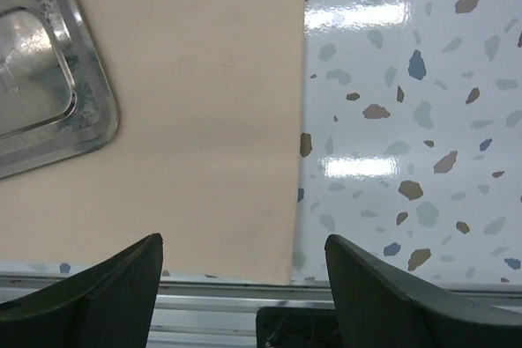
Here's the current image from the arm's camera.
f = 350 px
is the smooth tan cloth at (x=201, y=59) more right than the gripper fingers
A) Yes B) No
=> B
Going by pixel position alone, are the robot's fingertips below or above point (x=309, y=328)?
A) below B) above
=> B
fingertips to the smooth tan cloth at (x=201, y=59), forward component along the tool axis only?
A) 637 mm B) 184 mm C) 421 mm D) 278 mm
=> B
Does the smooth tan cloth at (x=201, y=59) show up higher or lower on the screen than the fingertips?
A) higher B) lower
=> A
